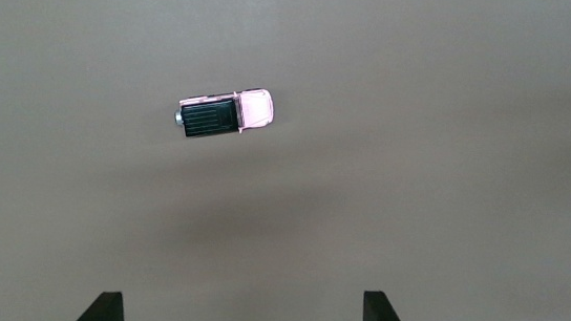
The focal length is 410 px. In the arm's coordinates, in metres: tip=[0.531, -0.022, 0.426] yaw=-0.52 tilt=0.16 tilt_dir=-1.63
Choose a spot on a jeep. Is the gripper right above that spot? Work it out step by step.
Jeep: pixel (227, 113)
Where the gripper would land: (240, 123)
Error right in the image: about -0.017 m
Error up in the image: about 0.014 m
Image right, in the arm's axes = (cos(yaw), sin(yaw)) = (cos(-0.52), sin(-0.52)) = (0.868, -0.497)
Image up, in the arm's axes = (-sin(yaw), cos(yaw)) = (0.497, 0.868)
Move = error right * image right + error up * image up = -0.017 * (0.868, -0.497) + 0.014 * (0.497, 0.868) = (-0.008, 0.021) m
New position = tip + move = (0.531, -0.022) + (-0.008, 0.021) = (0.523, -0.001) m
Distance to move = sqrt((-0.008)^2 + 0.021^2) = 0.022 m
Lined up (within 0.02 m)? 0.022 >= 0.02, so no
